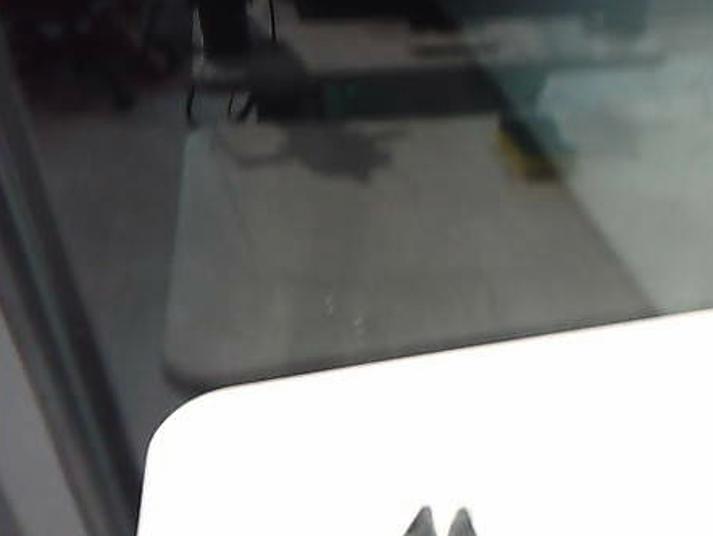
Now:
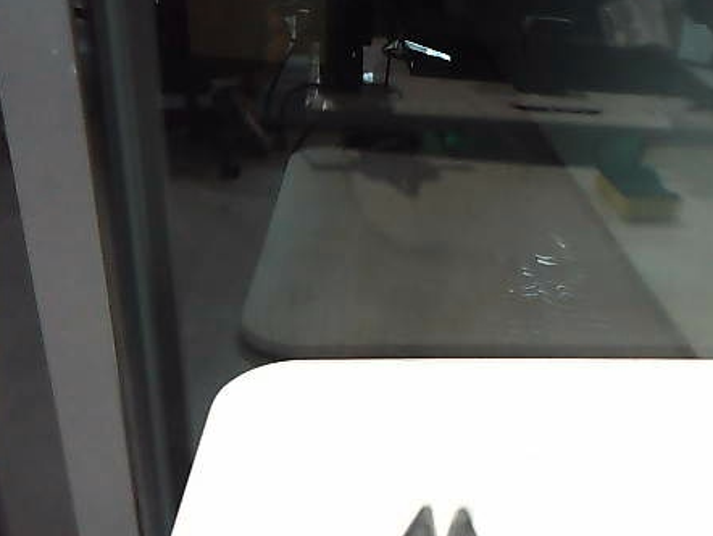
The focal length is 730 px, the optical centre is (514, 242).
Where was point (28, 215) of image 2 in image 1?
out of view
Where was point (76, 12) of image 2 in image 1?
out of view
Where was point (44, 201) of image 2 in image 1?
out of view
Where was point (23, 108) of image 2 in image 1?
out of view
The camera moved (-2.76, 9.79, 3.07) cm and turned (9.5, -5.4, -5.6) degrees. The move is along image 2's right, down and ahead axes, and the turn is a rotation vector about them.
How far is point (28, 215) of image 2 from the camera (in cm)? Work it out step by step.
Same point in image 1: out of view, so can't triangulate
Depth by eye ≈ 36.2 cm
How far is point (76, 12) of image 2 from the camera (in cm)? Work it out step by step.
Same point in image 1: out of view, so can't triangulate
Depth by eye ≈ 33.6 cm
